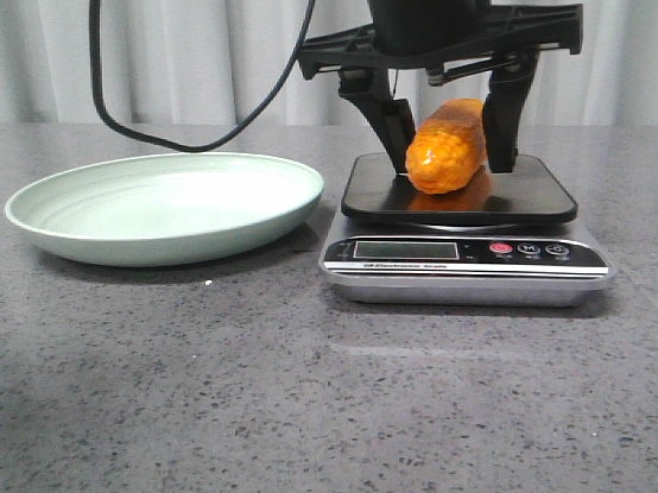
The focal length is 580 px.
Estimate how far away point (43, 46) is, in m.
0.797
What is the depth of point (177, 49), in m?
0.725
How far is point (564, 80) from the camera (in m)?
0.799
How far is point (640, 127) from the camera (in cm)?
82.5
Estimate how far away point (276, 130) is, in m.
0.805
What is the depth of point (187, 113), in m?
0.760
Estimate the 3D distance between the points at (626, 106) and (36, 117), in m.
0.828
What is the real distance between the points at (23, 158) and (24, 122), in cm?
4.8
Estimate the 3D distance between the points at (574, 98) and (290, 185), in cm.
51.5
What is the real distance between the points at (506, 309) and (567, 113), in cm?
61.1
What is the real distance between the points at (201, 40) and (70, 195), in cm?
38.0
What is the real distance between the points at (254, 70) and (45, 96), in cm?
30.3
